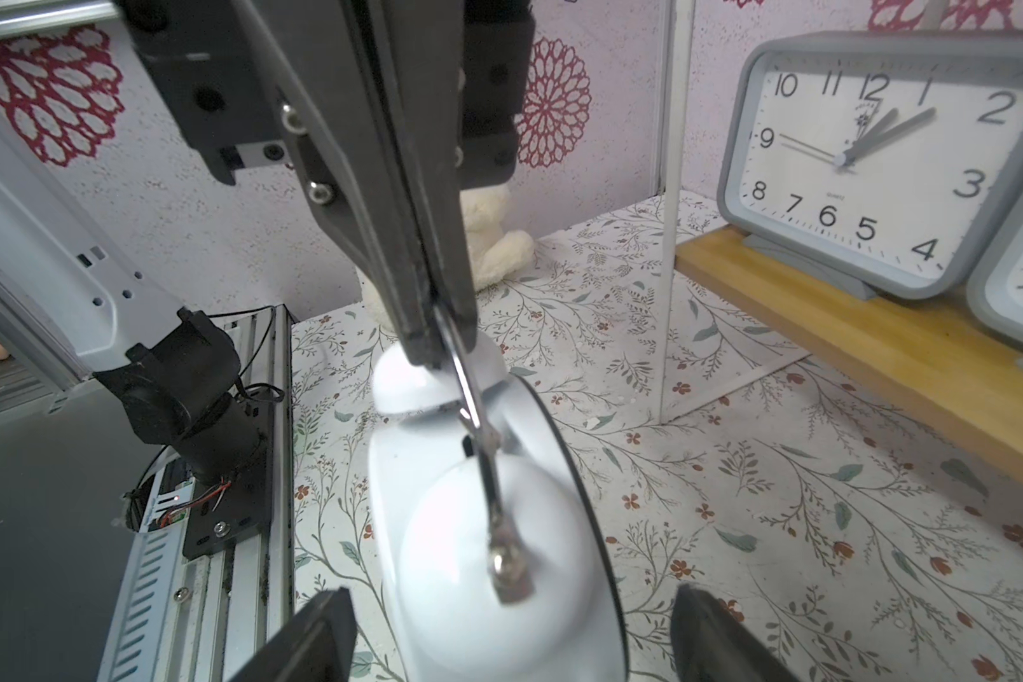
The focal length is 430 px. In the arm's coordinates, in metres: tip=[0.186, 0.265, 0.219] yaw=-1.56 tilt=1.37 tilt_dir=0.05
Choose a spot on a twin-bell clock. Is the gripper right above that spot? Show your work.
Twin-bell clock: at (487, 568)
Going straight down, the gripper lands at: (514, 617)
Error right in the image ≈ -0.001 m
Error up in the image ≈ -0.003 m
Image right, in the arm's axes = (cos(yaw), sin(yaw)) = (cos(-1.56), sin(-1.56)) = (0.011, -1.000)
Image up, in the arm's axes = (-sin(yaw), cos(yaw)) = (1.000, 0.011)
Move = error right × image right + error up × image up = -0.001 × (0.011, -1.000) + (-0.003) × (1.000, 0.011) = (-0.003, 0.001) m
New position = tip + move = (0.186, 0.265) + (-0.003, 0.001) = (0.183, 0.266) m
Distance to move = √((-0.003)² + 0.001²) = 0.003 m
Lined up (within 0.02 m)? 0.003 < 0.02, so yes
